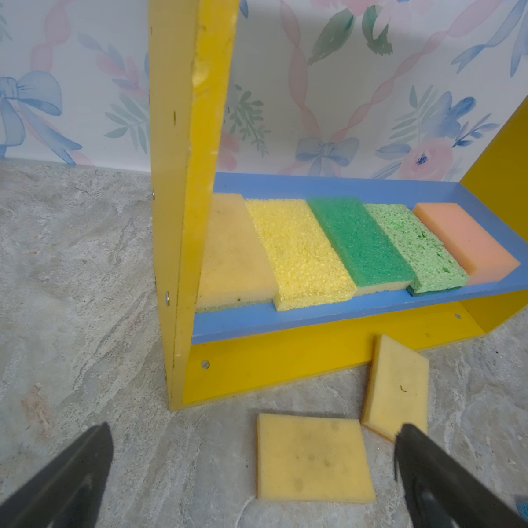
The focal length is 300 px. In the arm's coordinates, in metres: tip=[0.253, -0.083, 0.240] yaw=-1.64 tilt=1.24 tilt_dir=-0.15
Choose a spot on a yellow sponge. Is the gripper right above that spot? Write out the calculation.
Yellow sponge: at (310, 273)
Spot straight below the gripper: (191, 527)
Gap right in the picture ≈ 0.072 m
Gap up in the picture ≈ 0.148 m
Picture right, in the arm's axes = (cos(yaw), sin(yaw)) = (cos(-1.64), sin(-1.64)) = (-0.069, -0.998)
Picture up, in the arm's axes = (-sin(yaw), cos(yaw)) = (0.998, -0.069)
Move = gap right · picture right + gap up · picture up = 0.072 · (-0.069, -0.998) + 0.148 · (0.998, -0.069) = (0.143, -0.082) m
Goal = tip + move = (0.253, -0.083) + (0.143, -0.082) = (0.396, -0.165) m
Length of the move = √(0.143² + (-0.082)²) = 0.165 m
Lined up (within 0.02 m)? 0.165 ≥ 0.02, so no
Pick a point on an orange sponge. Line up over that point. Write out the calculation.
Orange sponge: at (478, 251)
Spot straight below the gripper: (191, 527)
Gap right in the picture ≈ 0.266 m
Gap up in the picture ≈ 0.203 m
Picture right, in the arm's axes = (cos(yaw), sin(yaw)) = (cos(-1.64), sin(-1.64)) = (-0.069, -0.998)
Picture up, in the arm's axes = (-sin(yaw), cos(yaw)) = (0.998, -0.069)
Move = gap right · picture right + gap up · picture up = 0.266 · (-0.069, -0.998) + 0.203 · (0.998, -0.069) = (0.184, -0.279) m
Goal = tip + move = (0.253, -0.083) + (0.184, -0.279) = (0.437, -0.362) m
Length of the move = √(0.184² + (-0.279)²) = 0.334 m
Already lined up (within 0.02 m)? 0.334 ≥ 0.02, so no
